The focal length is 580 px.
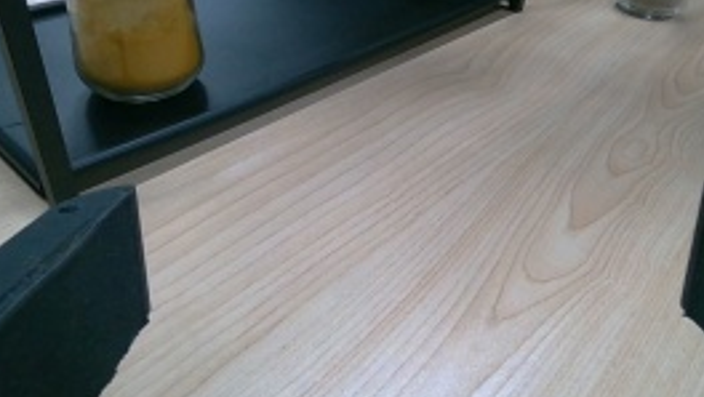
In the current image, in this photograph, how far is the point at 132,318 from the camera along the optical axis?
0.289ft

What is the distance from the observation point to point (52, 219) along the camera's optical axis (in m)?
0.080

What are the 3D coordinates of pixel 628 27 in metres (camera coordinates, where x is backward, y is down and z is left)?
(-0.499, -0.150, -0.242)

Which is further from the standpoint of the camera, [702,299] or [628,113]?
[628,113]

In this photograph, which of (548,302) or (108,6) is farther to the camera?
(108,6)

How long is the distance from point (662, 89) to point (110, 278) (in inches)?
16.45

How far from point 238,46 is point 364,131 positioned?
0.119 metres

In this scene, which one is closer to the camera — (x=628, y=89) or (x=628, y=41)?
(x=628, y=89)

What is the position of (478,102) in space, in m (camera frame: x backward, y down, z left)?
(-0.373, -0.062, -0.082)

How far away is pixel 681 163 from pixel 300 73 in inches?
9.07

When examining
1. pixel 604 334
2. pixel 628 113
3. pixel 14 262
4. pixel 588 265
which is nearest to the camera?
pixel 14 262

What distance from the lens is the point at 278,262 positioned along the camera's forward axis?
250mm

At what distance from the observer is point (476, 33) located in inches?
18.56

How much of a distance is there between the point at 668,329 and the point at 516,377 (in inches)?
2.75

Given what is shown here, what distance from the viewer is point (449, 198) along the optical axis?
0.291 metres

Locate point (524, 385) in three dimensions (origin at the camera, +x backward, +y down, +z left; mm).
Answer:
(-206, 65, -60)

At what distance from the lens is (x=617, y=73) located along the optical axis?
42.0 centimetres

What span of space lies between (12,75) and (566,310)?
23.5 centimetres

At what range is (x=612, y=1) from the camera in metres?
0.557

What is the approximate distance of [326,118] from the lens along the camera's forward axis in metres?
0.348

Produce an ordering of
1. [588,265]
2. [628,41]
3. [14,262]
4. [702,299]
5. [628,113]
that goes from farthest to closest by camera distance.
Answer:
[628,41] → [628,113] → [588,265] → [702,299] → [14,262]

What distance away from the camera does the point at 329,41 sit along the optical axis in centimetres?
40.6

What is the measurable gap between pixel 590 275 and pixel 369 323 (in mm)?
101
